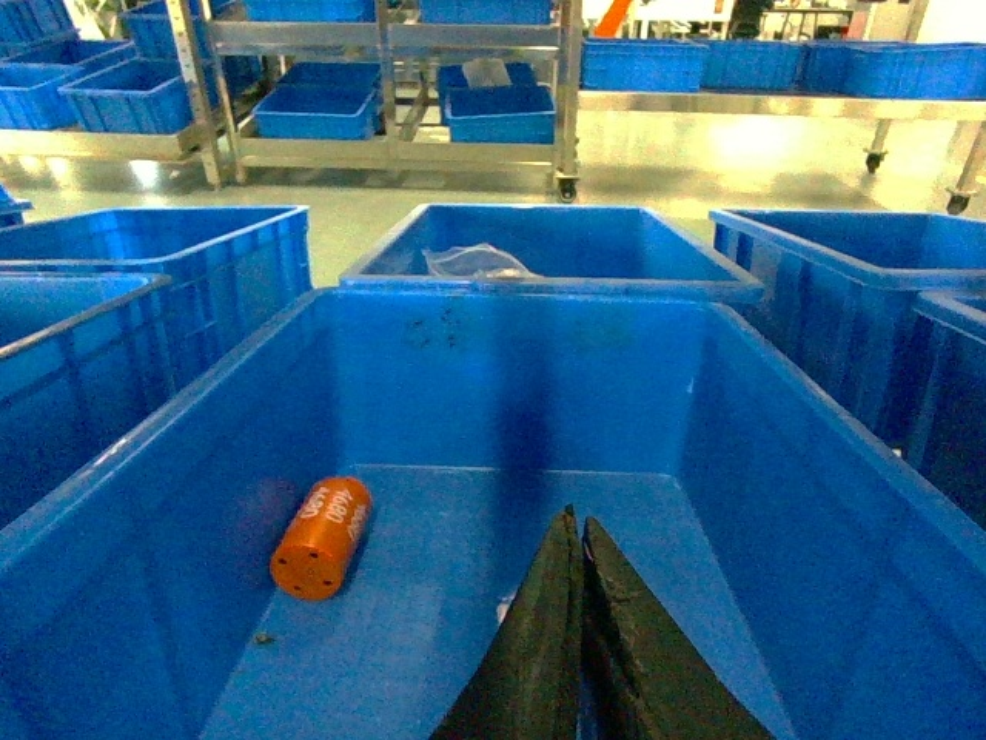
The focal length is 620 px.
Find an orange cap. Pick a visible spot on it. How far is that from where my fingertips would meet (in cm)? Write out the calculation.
Where the fingertips would meet: pixel (558, 522), depth ≈ 10.1 cm
Orange cap: pixel (321, 534), depth ≈ 38.1 cm
Forward = object depth - fingertip depth = 38.1 - 10.1 = 28.0 cm
Right of the fingertips ≈ -12.2 cm
Down from the fingertips ≈ 7.1 cm
Distance = √(forward² + right² + down²) = √(28.0² + (-12.2)² + 7.1²) = 31.4 cm
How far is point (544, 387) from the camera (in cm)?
50.3
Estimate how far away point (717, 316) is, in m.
0.456
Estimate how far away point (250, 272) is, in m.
0.738
